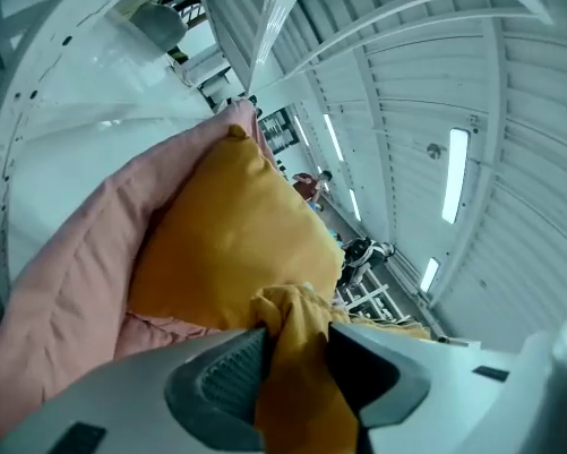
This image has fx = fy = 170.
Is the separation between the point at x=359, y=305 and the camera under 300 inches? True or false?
True
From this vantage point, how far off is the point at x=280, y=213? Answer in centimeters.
31.8 centimeters.
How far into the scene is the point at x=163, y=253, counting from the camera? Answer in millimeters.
Approximately 228 millimeters.
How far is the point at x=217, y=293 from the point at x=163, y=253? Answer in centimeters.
10.6 centimeters or so.
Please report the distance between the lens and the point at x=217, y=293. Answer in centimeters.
It's about 26.0 centimeters away.
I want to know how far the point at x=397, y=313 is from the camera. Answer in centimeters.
Roughly 333.7 centimeters.
